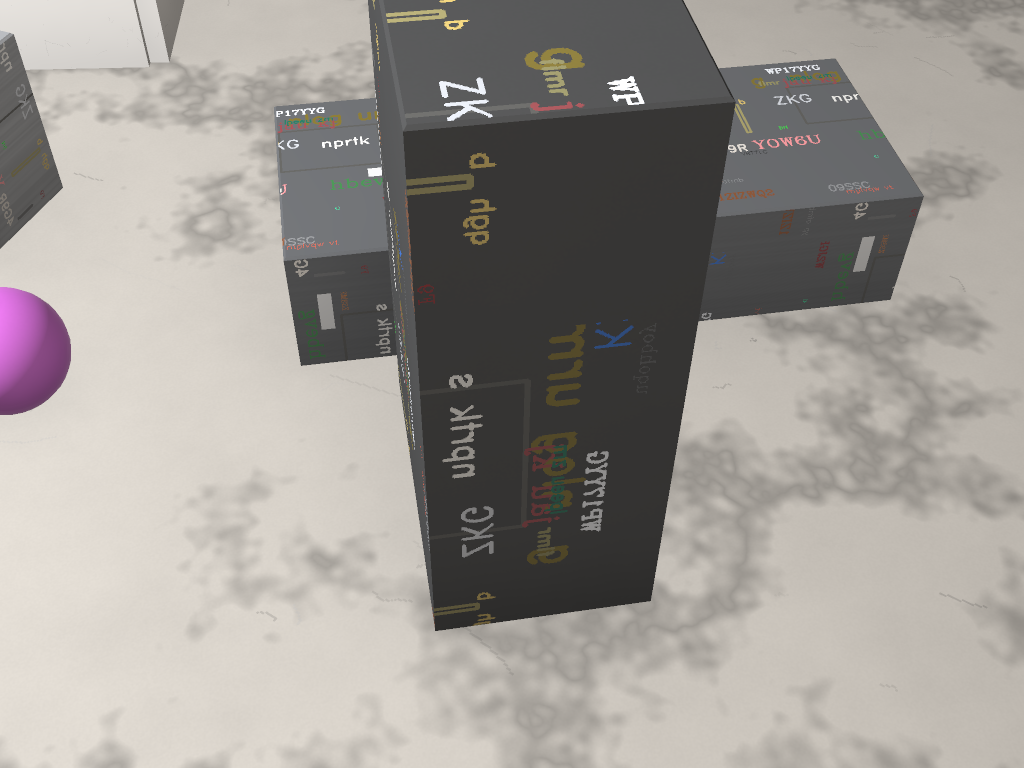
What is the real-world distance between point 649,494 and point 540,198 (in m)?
0.102

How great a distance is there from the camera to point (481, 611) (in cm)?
33.1

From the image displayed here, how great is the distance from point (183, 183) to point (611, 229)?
0.910 feet

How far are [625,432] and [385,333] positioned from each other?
5.30 inches

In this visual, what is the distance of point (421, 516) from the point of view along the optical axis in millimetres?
338

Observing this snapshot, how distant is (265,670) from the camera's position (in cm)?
32.6

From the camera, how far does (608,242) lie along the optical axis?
0.241 metres

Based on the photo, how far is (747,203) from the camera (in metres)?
0.389

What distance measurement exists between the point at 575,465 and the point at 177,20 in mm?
355

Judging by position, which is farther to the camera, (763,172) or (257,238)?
(257,238)

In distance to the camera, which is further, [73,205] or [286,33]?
[286,33]

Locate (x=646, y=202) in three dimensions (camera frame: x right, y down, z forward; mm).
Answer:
(26, -35, 235)

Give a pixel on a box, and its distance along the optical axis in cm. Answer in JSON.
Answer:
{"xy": [545, 284], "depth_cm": 24.7}

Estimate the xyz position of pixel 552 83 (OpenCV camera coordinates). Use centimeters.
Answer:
(0.7, -5.5, 22.4)

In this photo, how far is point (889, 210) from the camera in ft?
1.300

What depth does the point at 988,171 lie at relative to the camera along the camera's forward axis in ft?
1.577

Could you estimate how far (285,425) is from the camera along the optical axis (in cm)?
38.6
